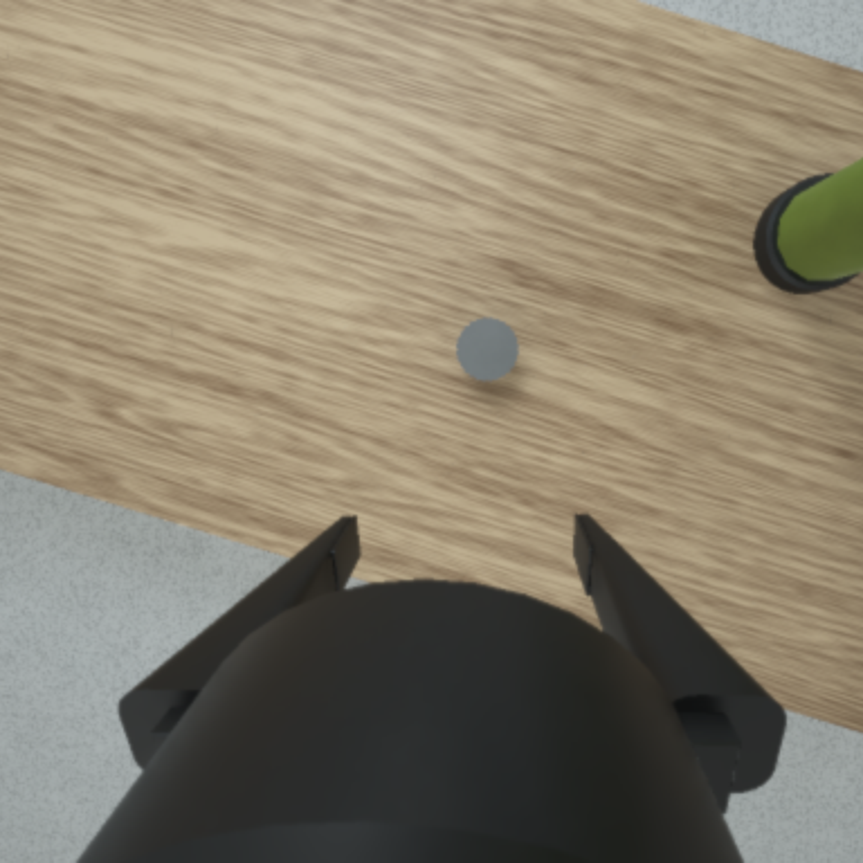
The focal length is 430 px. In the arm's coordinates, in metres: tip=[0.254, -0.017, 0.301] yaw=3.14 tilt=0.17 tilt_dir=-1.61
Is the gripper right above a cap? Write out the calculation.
Cap: at (486, 349)
Going straight down, the gripper lands at: (479, 437)
Gap right in the picture ≈ 0.008 m
Gap up in the picture ≈ 0.077 m
Picture right, in the arm's axes = (cos(yaw), sin(yaw)) = (cos(3.14), sin(3.14)) = (-1.000, 0.002)
Picture up, in the arm's axes = (-sin(yaw), cos(yaw)) = (-0.002, -1.000)
Move = gap right × picture right + gap up × picture up = 0.008 × (-1.000, 0.002) + 0.077 × (-0.002, -1.000) = (-0.008, -0.077) m
Target = tip + move = (0.254, -0.017) + (-0.008, -0.077) = (0.246, -0.094) m
Distance to move = √((-0.008)² + (-0.077)²) = 0.077 m
Lined up (within 0.02 m)? 0.077 ≥ 0.02, so no
